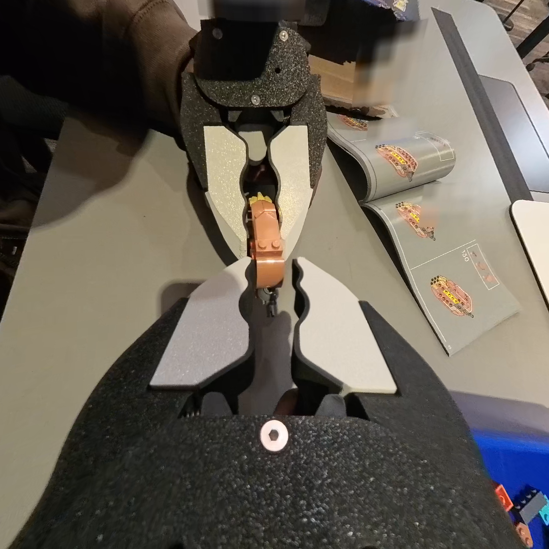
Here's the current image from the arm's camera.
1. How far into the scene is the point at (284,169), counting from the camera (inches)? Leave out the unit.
6.1
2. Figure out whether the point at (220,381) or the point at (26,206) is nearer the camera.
point at (220,381)
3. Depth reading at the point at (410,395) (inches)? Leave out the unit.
2.5
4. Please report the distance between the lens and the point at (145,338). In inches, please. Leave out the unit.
3.0
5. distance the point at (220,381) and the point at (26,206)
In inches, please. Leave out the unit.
11.4
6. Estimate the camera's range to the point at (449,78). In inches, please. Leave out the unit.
15.9
